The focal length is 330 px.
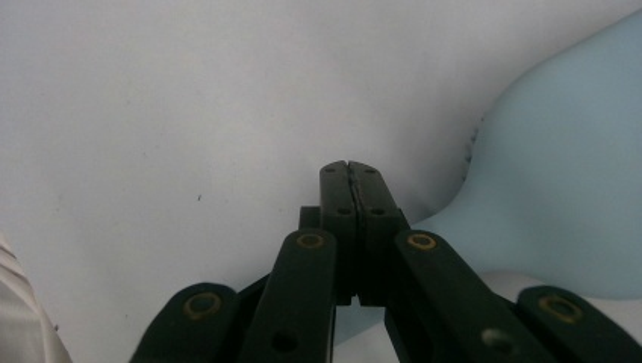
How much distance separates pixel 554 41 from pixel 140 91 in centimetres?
16.5

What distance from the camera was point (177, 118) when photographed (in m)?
0.13

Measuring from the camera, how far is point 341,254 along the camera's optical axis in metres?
0.08

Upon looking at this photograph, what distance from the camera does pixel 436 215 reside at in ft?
0.34

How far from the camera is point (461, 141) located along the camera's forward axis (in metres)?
0.12

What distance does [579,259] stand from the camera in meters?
0.10

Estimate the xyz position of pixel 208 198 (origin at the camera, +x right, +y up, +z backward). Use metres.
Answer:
(-0.044, -0.007, -0.130)

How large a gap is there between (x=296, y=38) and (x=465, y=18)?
0.07m

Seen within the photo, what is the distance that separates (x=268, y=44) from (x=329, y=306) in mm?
110

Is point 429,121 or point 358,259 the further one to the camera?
point 429,121

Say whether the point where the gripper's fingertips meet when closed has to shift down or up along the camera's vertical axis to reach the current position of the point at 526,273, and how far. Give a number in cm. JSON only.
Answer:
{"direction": "down", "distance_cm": 2.0}

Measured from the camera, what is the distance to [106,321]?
0.428 ft

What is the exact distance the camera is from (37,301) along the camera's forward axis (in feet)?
0.44

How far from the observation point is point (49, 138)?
13.8 cm

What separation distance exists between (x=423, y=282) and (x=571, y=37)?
0.399 ft

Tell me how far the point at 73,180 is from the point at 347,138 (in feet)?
0.38

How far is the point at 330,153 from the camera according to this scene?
12.8cm

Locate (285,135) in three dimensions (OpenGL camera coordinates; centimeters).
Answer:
(-1.3, 1.9, -12.9)

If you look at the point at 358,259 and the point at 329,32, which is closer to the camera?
the point at 358,259

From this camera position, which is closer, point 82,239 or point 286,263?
point 286,263

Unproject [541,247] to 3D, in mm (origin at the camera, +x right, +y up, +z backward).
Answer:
(67, -20, -98)

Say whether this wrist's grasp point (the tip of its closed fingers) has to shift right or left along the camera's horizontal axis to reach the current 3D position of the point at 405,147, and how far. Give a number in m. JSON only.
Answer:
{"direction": "right", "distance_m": 0.024}

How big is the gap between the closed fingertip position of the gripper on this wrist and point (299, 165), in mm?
28

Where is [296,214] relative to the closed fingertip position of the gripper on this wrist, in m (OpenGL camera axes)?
(-0.018, -0.004, -0.015)

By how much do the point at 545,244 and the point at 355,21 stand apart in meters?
0.10
